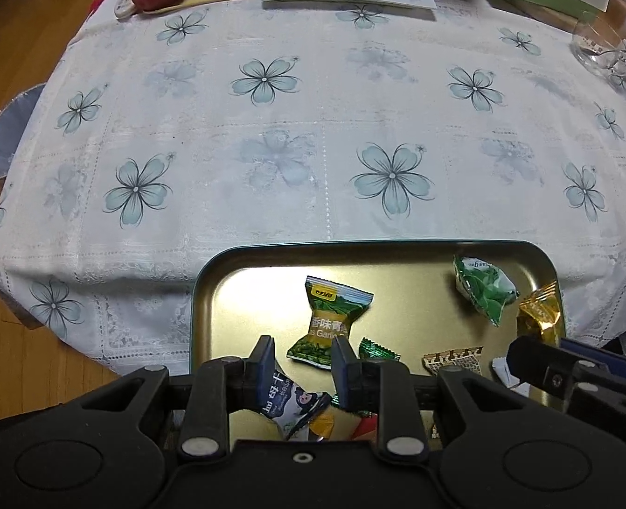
The distance separating the white flowered tablecloth located at column 301, row 122 and the gold metal tray located at column 254, row 276 is roughly 166 millimeters.
The distance from the camera to the spot at column 38, row 141 minus the distance to the green garlic-pea packet located at column 327, row 323 comes out to 95 millimeters.
From the lens, the white flowered tablecloth located at column 301, row 122 is about 336 millimeters away.
Comparing the spot at column 198, row 76 with the spot at column 208, row 201, the nearer to the camera is the spot at column 208, row 201.
